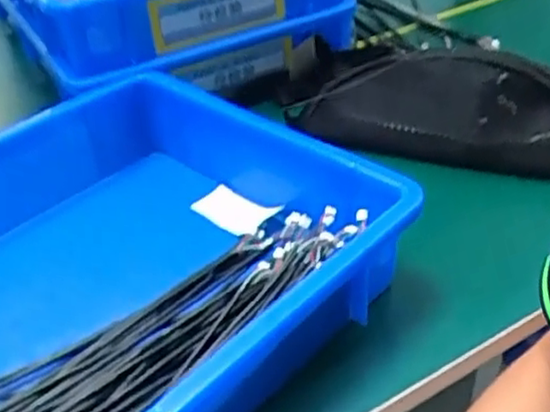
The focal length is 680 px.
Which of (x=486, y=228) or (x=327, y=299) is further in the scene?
(x=486, y=228)

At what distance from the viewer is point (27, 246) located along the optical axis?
1.732ft

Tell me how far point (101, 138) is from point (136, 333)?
227mm

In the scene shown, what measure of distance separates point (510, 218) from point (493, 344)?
0.364ft

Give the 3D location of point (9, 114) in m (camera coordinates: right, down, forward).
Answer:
(-0.354, -0.122, 0.923)

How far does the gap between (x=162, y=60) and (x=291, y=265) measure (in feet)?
0.857

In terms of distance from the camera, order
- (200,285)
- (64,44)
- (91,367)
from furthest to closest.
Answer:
(64,44), (200,285), (91,367)

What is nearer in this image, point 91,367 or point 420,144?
point 91,367

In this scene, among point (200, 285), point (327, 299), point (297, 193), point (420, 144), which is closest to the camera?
point (327, 299)

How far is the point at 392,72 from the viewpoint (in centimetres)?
58.6

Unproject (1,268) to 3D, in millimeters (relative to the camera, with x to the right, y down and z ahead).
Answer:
(-201, 46, 508)

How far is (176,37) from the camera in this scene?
619mm

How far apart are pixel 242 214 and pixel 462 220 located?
16.7 cm

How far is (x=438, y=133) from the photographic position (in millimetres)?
542

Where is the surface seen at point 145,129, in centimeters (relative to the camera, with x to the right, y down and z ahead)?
(-11.1, -6.6, 59.0)

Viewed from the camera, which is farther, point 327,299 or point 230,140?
point 230,140

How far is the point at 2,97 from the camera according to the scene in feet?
3.017

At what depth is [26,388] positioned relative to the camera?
402 mm

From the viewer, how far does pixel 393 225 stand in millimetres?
392

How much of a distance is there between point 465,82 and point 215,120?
0.201m

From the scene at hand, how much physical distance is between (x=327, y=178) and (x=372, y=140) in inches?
5.21

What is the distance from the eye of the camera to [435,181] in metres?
0.541

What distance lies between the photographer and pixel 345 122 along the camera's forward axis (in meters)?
0.577
